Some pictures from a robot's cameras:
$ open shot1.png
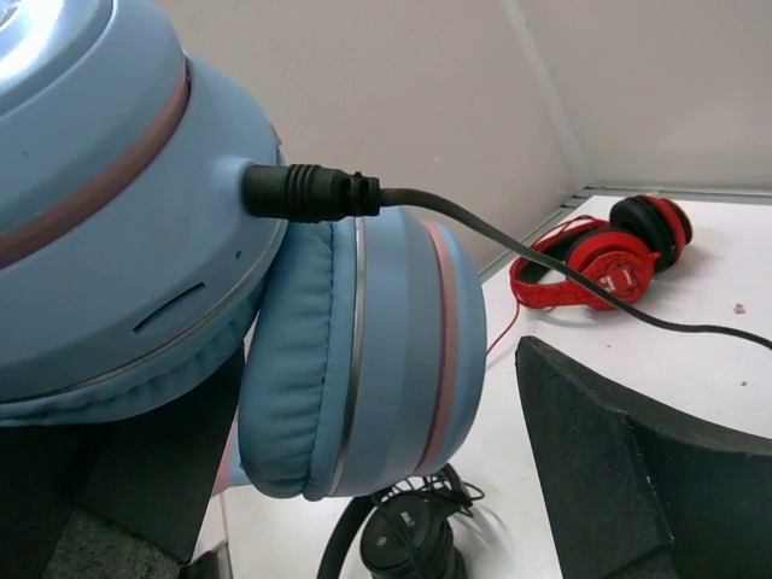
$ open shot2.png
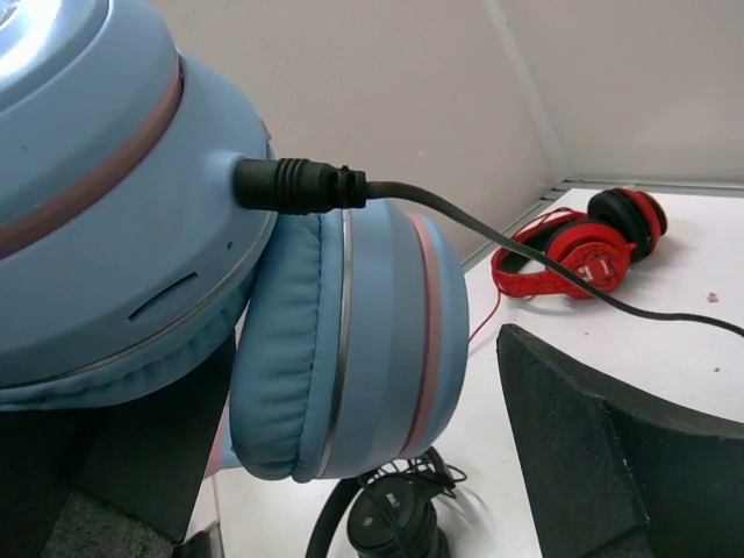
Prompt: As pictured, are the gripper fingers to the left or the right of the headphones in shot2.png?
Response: Left.

